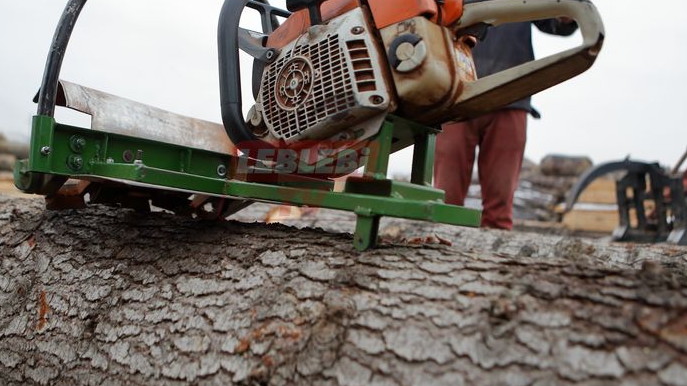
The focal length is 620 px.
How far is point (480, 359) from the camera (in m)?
0.423
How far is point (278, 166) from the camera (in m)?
0.697
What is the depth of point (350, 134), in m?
0.632
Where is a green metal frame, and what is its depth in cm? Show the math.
Pixel: (223, 183)
Endpoints: (19, 163), (479, 215)
Size in pixels = √((479 - 19)² + (215 - 163)²) = 463 px
Actual size ≈ 48.0 cm
Distance = focal length · actual size / size in pixels = 620 · 48.0 / 463 = 64.3 cm
